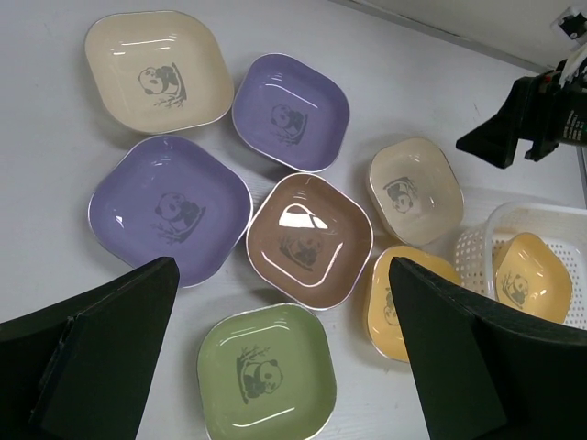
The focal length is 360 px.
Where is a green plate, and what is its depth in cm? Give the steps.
Pixel: (266, 373)
Edges: (200, 386), (331, 365)
Span in the image = √((331 - 200)² + (386 - 365)²) = 133 px
Physical span ≈ 14.2 cm
Distance from the camera = focal length × physical span / span in the image = 360 × 14.2 / 133 = 38.4 cm
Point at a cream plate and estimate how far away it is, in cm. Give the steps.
Pixel: (158, 66)
Edges: (99, 89), (219, 49)
Span in the image = √((219 - 99)² + (89 - 49)²) = 126 px
Physical span ≈ 14.3 cm
Distance from the camera = focal length × physical span / span in the image = 360 × 14.3 / 126 = 40.9 cm
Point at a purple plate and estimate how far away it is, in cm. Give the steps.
Pixel: (170, 202)
Edges: (113, 170), (229, 250)
Span in the image = √((229 - 113)² + (250 - 170)²) = 141 px
Physical span ≈ 14.2 cm
Distance from the camera = focal length × physical span / span in the image = 360 × 14.2 / 141 = 36.3 cm
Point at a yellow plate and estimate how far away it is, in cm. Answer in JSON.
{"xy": [383, 330], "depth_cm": 46.5}
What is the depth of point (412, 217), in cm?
51.8
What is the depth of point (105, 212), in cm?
35.9
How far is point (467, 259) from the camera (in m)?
0.501
